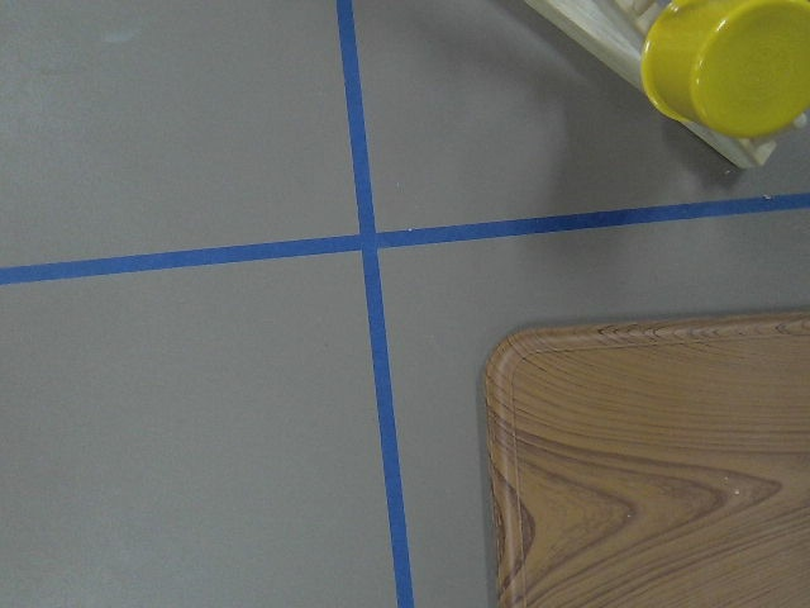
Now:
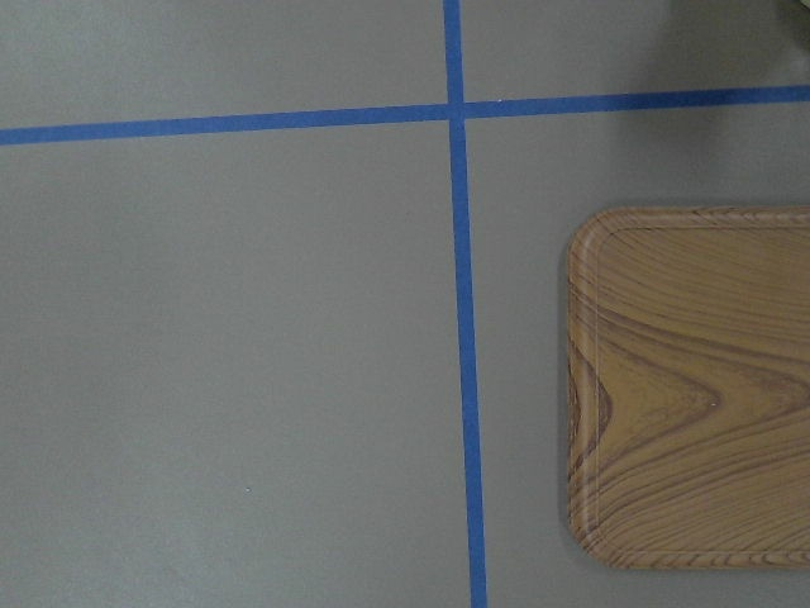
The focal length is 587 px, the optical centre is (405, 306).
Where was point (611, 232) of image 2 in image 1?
[523, 356]
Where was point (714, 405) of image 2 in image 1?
[630, 517]
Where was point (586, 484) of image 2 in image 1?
[515, 603]
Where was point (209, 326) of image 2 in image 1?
[127, 470]
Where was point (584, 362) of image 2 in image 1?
[505, 484]
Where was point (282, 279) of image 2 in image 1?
[202, 417]
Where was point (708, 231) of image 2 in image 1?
[613, 350]
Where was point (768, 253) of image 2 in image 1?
[670, 368]
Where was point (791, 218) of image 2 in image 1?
[688, 333]
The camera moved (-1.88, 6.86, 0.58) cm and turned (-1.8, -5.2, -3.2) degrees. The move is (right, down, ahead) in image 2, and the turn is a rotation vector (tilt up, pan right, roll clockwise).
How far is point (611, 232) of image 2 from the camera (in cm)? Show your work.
Same point in image 1: (523, 356)
Lens distortion: small
Corrected for the turn = (523, 356) rotated by (1.8, 5.2, 3.2) degrees = (577, 347)
Parallax in y = 347 - 232 = 115 px
Pixels from centre = 347 - 306 = 41 px
Depth = (focal length * move down - pixels from centre * move ahead) / parallax = (587 * 6.86 - 41 * 0.58) / 115 = (4026.82 - 23.78) / 115 = 4003.04 / 115 = 34.8 cm
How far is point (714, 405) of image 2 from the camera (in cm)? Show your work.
Same point in image 1: (630, 517)
Lens distortion: small
Corrected for the turn = (630, 517) rotated by (1.8, 5.2, 3.2) degrees = (678, 518)
Parallax in y = 518 - 405 = 113 px
Pixels from centre = 518 - 306 = 212 px
Depth = (focal length * move down - pixels from centre * move ahead) / parallax = (587 * 6.86 - 212 * 0.58) / 113 = (4026.82 - 122.96) / 113 = 3903.86 / 113 = 34.5 cm
